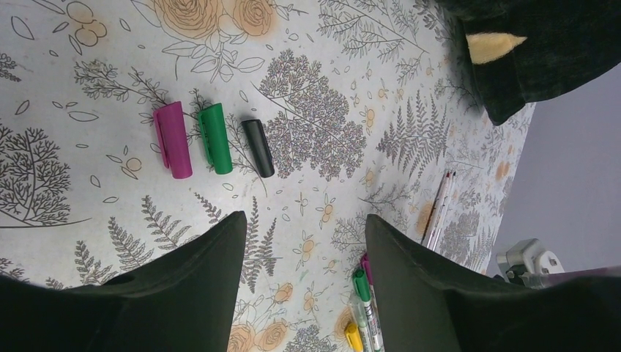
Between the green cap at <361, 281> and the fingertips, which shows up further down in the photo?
The green cap at <361, 281>.
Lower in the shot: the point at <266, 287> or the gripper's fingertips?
The point at <266, 287>.
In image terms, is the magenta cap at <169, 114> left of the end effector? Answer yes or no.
Yes.
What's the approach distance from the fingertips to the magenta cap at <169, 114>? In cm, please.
4.8
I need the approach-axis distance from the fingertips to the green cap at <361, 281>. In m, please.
0.047
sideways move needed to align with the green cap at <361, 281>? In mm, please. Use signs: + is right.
53
